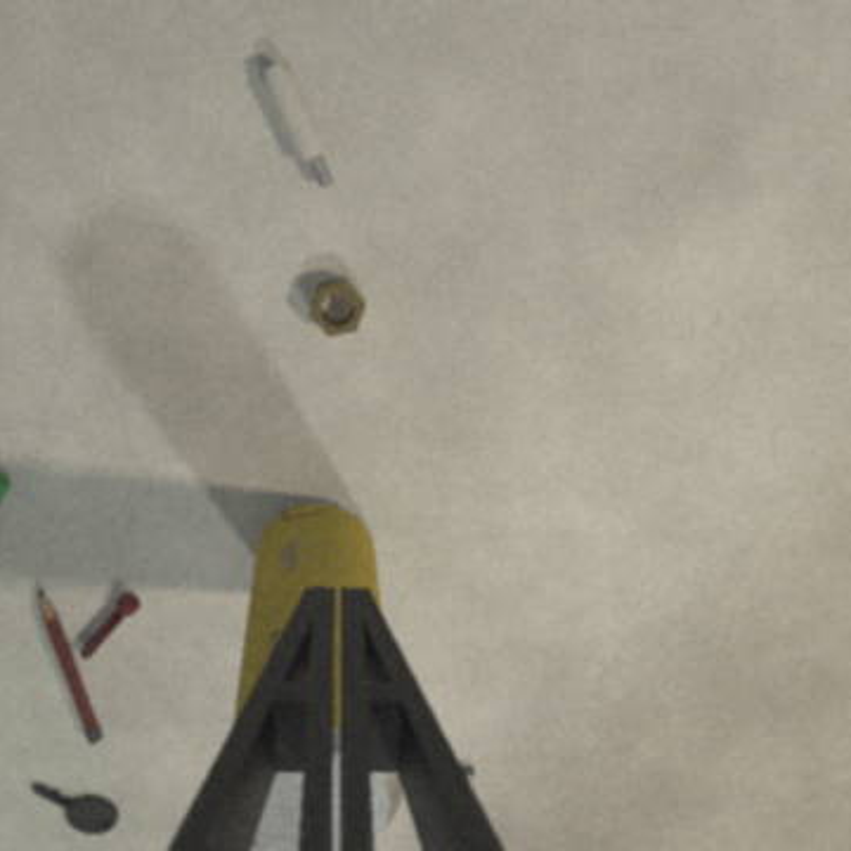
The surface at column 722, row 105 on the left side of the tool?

No

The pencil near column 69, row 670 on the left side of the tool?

Yes

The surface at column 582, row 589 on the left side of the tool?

No

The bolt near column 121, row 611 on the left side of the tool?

Yes

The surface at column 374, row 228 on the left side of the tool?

No

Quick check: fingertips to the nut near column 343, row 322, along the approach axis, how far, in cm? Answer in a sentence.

Along the gripper's pointing direction, the nut near column 343, row 322 lies ahead of the fingertips by 19.3 cm.

